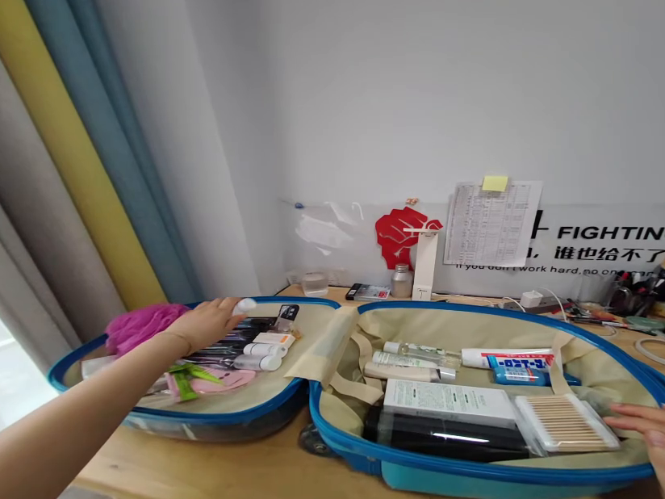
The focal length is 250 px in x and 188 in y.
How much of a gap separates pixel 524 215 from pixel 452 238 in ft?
0.65

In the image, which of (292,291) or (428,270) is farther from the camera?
(292,291)

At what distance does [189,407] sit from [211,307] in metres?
0.19

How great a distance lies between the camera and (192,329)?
416 millimetres

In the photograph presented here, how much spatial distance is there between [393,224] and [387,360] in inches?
18.50

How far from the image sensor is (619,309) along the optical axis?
518 mm

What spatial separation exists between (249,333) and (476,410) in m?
0.45

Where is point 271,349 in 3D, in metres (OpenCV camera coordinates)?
(-0.098, 0.225, 0.459)

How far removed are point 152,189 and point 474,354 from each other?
2.736 feet

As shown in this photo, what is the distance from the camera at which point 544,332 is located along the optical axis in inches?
16.23

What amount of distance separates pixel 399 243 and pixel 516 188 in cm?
36.1

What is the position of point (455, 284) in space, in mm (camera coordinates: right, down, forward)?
(383, 145, 736)

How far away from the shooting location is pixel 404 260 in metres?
0.76

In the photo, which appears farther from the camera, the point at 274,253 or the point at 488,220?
the point at 274,253

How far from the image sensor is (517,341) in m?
0.43

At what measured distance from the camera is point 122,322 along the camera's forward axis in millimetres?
555

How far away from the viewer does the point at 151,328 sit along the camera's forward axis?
52.8 cm

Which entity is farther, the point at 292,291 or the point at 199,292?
the point at 292,291

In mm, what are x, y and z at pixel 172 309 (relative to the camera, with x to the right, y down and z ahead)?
(-306, 156, 574)

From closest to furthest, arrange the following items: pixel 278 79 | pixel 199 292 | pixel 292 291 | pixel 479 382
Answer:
pixel 479 382, pixel 278 79, pixel 199 292, pixel 292 291

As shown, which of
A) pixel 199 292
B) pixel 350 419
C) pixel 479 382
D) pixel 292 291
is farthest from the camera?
pixel 292 291

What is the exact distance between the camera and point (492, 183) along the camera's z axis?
568mm

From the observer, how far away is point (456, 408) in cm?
30.6
